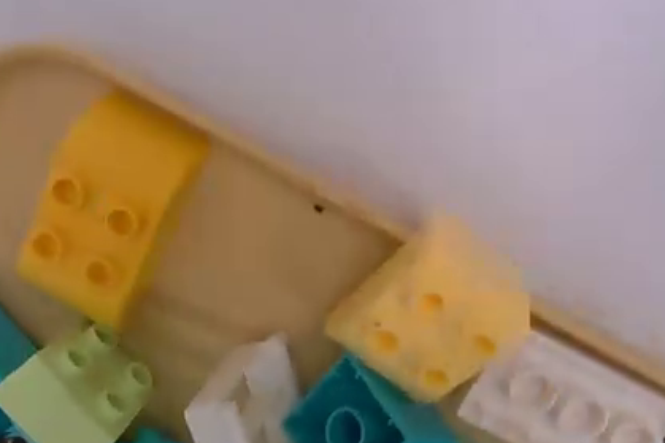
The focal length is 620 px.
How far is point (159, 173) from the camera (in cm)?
15.9
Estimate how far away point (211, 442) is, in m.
0.155
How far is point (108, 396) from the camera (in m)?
0.174
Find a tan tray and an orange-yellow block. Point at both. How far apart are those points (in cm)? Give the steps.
Tan tray: pixel (248, 164), depth: about 17.4 cm
Orange-yellow block: pixel (115, 200), depth: about 16.1 cm
Difference in the image plane: about 3.5 cm
Depth difference = 17.4 - 16.1 = 1.3 cm
Total distance = sqrt(difference in the image plane^2 + depth difference^2) = sqrt(3.5^2 + 1.3^2) = 3.7 cm
